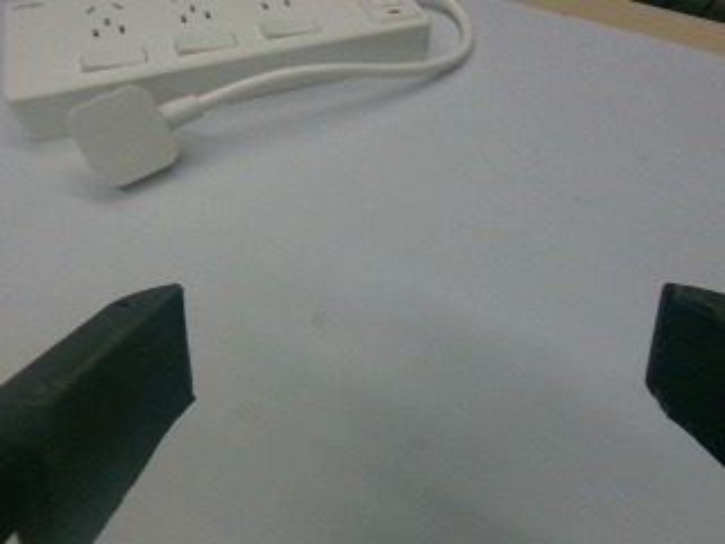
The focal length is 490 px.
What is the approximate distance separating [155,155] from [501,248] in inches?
6.30

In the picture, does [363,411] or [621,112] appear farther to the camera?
[621,112]

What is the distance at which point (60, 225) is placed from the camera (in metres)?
0.21

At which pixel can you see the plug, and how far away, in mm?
(125,134), 212 mm

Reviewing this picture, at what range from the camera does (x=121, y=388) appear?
7.2 centimetres

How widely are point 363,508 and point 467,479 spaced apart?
0.117 feet

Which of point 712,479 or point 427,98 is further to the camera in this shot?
point 427,98

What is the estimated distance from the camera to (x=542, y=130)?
26.5 cm

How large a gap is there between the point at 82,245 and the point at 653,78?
327 mm

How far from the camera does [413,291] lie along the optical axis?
20.4cm

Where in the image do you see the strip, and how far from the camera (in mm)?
(209, 44), 252 mm

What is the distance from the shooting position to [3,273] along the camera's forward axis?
0.20 metres

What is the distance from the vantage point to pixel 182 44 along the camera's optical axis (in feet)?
0.82

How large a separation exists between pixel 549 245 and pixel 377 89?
5.15 inches

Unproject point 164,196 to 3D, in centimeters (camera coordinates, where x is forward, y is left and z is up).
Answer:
(22.6, 9.0, 3.5)

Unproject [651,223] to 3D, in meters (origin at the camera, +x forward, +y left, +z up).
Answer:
(0.231, -0.138, 0.023)

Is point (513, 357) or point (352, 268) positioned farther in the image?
point (352, 268)

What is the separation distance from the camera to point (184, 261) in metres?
0.21

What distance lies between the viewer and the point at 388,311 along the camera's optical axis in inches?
7.79
